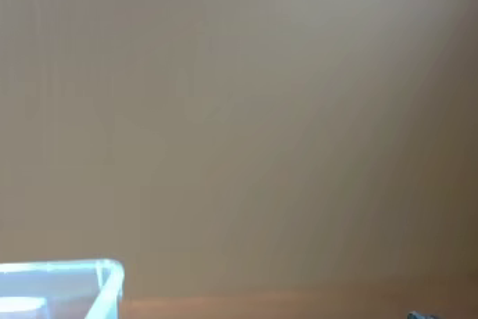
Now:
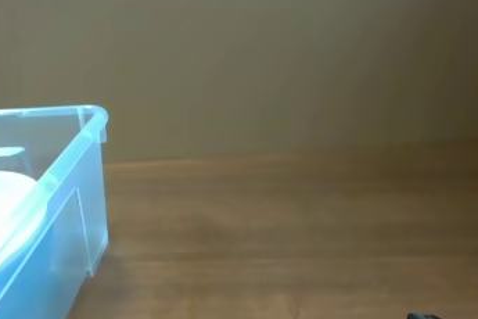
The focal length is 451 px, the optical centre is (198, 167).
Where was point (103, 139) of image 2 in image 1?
[119, 294]
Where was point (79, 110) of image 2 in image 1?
[98, 268]
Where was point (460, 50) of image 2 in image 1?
[441, 194]
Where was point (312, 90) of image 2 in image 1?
[309, 231]
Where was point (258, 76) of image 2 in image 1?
[259, 219]
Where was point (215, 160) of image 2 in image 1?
[221, 297]
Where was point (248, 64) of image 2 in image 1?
[250, 209]
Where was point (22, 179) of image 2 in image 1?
out of view
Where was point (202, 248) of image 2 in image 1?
out of view
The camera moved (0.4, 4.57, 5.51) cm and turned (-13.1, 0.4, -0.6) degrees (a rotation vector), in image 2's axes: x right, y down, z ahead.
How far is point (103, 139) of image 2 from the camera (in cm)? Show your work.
Same point in image 1: (119, 294)
Lens distortion: small
With the camera's turn undone = (119, 294) rotated by (13.1, -0.4, 0.6) degrees = (118, 187)
Parallax in y = 187 - 139 = 48 px
Pixels from centre = 187 - 167 = 20 px
Depth = (focal length × move down - pixels from centre × move ahead) / parallax = (451 × 4.57 - 20 × 5.51) / 48 = (2061.07 - 110.2) / 48 = 1950.87 / 48 = 40.6 cm
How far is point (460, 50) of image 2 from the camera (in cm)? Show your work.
Same point in image 1: (441, 194)
Lens distortion: small
With the camera's turn undone = (441, 194) rotated by (13.1, -0.4, 0.6) degrees = (440, 93)
Parallax in y = 93 - 50 = 43 px
Pixels from centre = 93 - 167 = -74 px
Depth = (focal length × move down - pixels from centre × move ahead) / parallax = (451 × 4.57 - (-74) × 5.51) / 43 = (2061.07 - (-407.74)) / 43 = 2468.81 / 43 = 57.4 cm
